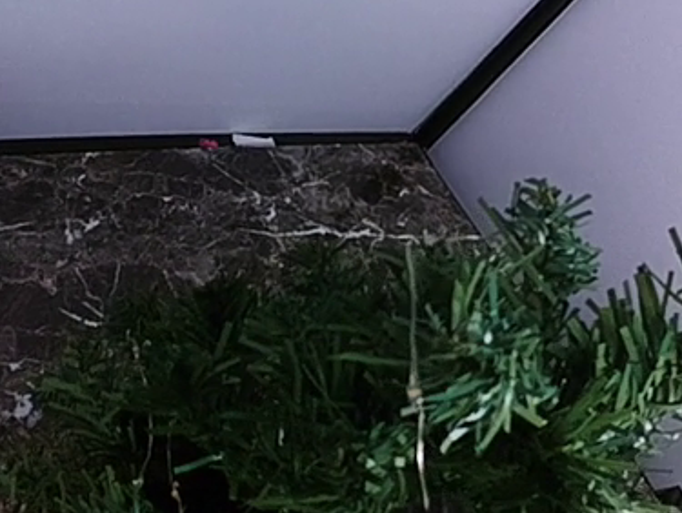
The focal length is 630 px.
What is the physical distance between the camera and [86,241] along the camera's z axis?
54.4cm

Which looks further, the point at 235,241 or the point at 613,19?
the point at 613,19

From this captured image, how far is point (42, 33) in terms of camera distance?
1.594 feet

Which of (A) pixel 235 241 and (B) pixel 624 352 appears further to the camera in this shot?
(A) pixel 235 241

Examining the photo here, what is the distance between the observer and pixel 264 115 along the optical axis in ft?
2.585

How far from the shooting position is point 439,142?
1069 millimetres

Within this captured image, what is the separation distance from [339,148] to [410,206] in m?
0.130

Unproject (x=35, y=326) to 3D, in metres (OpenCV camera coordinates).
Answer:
(-0.250, 0.060, 0.469)

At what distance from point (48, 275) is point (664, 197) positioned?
787 mm

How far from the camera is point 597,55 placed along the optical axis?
33.27 inches

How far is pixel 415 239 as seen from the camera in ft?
2.753

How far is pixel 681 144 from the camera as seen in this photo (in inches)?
30.68

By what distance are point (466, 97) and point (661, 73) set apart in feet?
1.070

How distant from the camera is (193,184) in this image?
663 mm

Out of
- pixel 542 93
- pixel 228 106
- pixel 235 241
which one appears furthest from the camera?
pixel 542 93

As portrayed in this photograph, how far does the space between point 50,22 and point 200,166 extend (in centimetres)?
24.9

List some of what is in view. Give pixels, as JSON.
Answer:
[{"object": "thin thread", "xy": [415, 388]}]

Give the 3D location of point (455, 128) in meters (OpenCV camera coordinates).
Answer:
(0.196, -0.220, 1.045)
